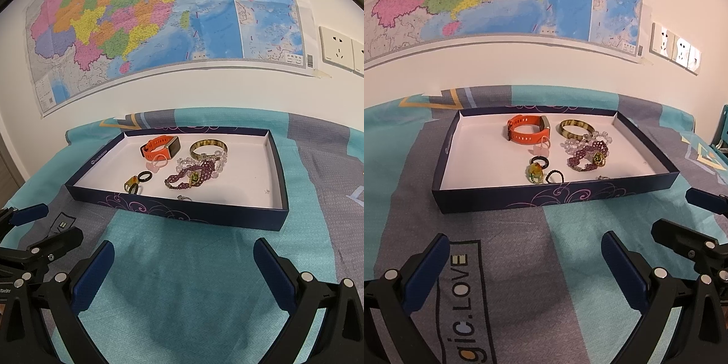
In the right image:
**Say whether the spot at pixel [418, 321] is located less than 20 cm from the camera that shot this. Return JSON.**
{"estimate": true}

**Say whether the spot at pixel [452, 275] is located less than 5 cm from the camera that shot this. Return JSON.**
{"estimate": false}

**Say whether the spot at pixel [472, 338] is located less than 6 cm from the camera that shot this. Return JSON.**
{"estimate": false}

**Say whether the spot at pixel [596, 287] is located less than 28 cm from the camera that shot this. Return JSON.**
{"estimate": true}

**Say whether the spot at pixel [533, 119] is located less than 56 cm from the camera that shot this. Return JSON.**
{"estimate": true}

